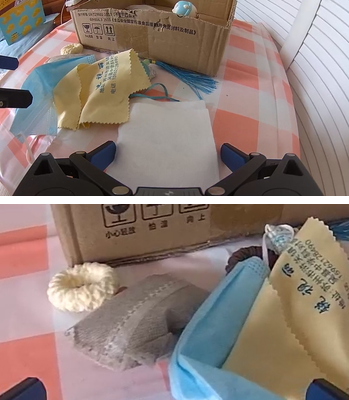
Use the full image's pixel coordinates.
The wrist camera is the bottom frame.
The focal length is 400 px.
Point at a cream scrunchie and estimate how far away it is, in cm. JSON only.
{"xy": [83, 285], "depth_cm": 24.3}
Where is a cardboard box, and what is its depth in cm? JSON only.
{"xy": [235, 217], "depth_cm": 26.9}
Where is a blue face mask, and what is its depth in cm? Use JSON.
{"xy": [224, 394], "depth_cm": 15.0}
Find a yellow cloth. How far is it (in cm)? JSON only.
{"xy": [310, 314], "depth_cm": 21.4}
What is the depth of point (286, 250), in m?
0.225
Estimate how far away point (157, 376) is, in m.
0.213
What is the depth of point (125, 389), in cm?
20.8
